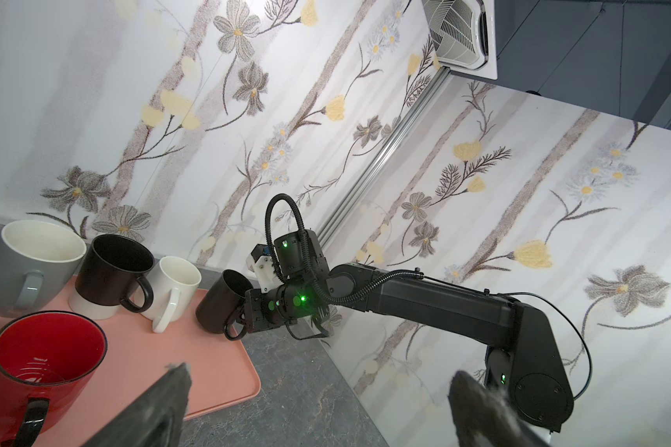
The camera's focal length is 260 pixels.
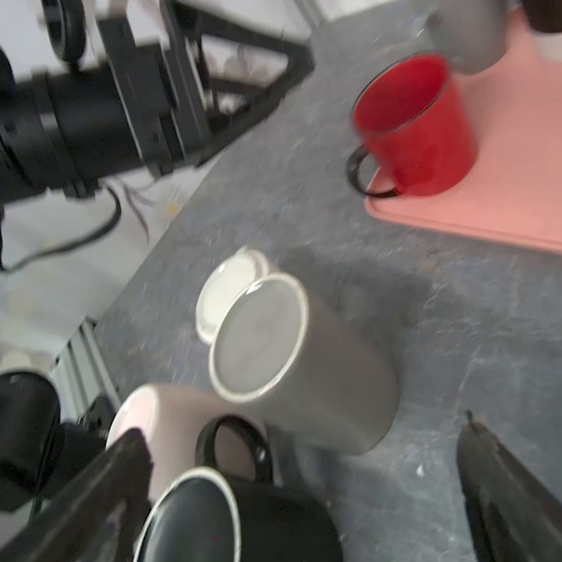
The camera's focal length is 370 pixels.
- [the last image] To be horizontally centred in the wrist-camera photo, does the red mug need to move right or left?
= left
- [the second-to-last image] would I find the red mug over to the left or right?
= left
